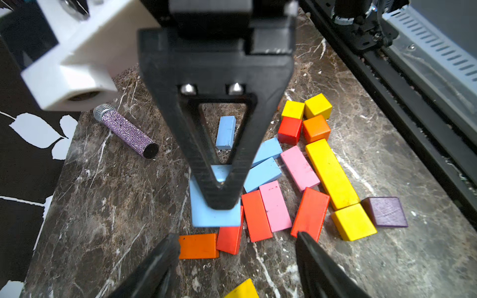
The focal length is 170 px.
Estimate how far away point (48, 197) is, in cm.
42.0
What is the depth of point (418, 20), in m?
0.296
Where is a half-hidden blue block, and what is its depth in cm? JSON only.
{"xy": [207, 217], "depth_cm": 10.0}
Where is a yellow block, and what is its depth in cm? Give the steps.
Position in the image: (330, 172)
Opposite edges: (320, 180), (342, 169)
Size in the image = sqrt((342 - 320)**2 + (180 - 169)**2) = 25 px
Physical size ~ 3.2 cm
Distance = focal length * physical size / size in the image = 170 * 3.2 / 25 = 21.8 cm
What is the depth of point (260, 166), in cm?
26.3
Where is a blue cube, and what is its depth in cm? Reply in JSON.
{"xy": [224, 143], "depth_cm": 30.1}
